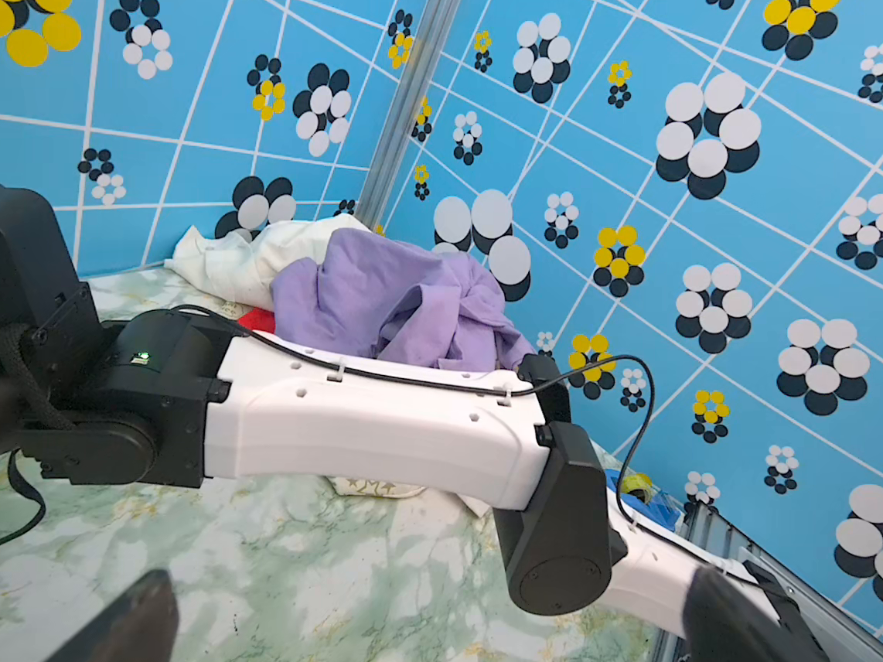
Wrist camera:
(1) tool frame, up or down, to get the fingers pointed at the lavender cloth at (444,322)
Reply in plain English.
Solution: You'd move down.
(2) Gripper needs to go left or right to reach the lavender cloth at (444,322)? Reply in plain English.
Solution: Looks like right.
